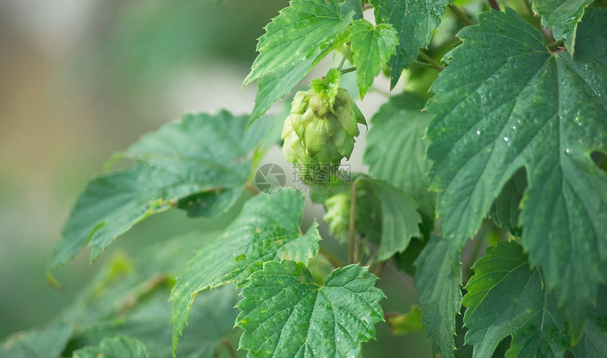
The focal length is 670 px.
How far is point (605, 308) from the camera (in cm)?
20.4
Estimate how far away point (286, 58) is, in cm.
20.4
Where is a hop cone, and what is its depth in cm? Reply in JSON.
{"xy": [320, 128], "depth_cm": 20.5}
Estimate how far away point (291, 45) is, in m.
0.21
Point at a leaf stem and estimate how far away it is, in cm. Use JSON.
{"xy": [351, 225], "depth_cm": 25.4}
